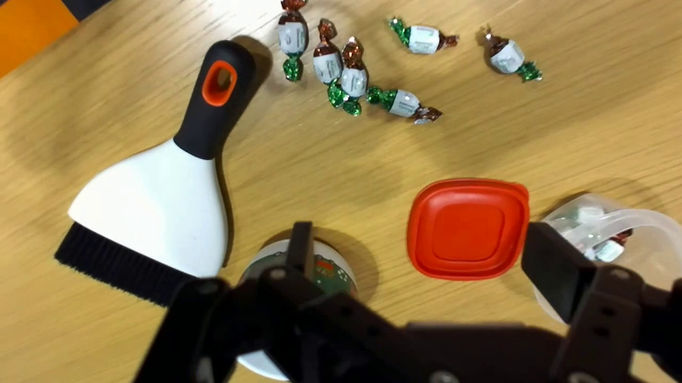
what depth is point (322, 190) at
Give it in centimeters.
36.4 cm.
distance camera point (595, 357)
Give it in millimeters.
75 mm.
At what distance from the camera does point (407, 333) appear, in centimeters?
8.5 cm.
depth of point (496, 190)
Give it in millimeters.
356 mm.
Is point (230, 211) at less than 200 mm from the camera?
No.
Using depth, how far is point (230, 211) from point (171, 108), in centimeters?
10.8 cm.
